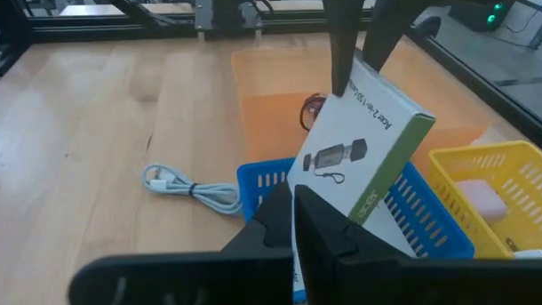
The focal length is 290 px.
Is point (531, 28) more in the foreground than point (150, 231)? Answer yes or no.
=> no
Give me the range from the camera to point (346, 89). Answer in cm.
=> ~18.7 cm
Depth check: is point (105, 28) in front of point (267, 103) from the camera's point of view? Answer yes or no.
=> no
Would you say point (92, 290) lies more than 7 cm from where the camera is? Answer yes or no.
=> no
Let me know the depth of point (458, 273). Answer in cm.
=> ~3.5 cm
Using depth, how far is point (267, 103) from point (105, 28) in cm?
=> ~35.7 cm
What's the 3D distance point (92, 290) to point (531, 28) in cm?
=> ~395.7 cm
